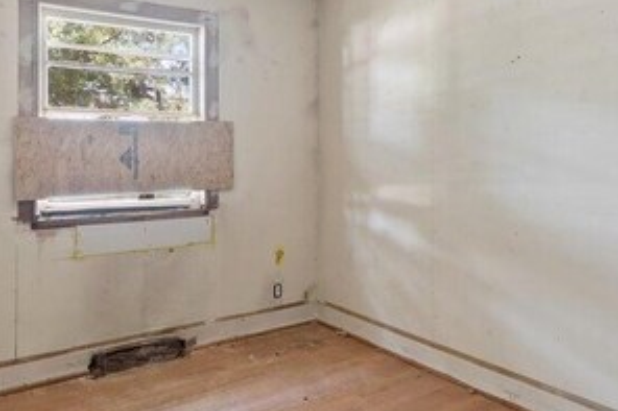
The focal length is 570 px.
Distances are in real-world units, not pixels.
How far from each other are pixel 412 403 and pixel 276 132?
212cm

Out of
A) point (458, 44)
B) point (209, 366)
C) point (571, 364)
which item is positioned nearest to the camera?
point (571, 364)

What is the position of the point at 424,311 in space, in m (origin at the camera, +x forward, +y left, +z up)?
(3.53, -0.73, -0.65)

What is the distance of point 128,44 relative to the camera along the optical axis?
371 cm

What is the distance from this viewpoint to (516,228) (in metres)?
2.87

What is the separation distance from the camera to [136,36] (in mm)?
3736

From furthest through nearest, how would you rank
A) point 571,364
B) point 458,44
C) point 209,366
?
point 209,366 > point 458,44 > point 571,364

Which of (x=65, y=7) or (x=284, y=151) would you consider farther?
(x=284, y=151)

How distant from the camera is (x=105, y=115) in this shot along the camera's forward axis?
143 inches

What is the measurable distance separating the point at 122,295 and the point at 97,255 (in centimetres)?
30

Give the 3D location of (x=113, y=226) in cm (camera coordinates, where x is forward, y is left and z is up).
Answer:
(368, 115, -11)

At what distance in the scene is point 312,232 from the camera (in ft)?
14.7

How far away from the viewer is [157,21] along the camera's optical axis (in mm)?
3720

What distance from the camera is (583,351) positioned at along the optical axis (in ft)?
8.49

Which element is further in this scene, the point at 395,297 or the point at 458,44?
the point at 395,297

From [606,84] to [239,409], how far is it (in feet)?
7.94

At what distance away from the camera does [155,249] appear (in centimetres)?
384

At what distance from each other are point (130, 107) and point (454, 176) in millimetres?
2066

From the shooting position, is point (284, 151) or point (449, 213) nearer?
point (449, 213)

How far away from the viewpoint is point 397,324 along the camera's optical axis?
3.75 m

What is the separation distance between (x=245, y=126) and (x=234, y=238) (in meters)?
0.79

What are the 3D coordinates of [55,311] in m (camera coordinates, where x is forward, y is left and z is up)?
(3.57, 1.42, -0.59)

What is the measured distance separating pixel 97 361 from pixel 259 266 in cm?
117
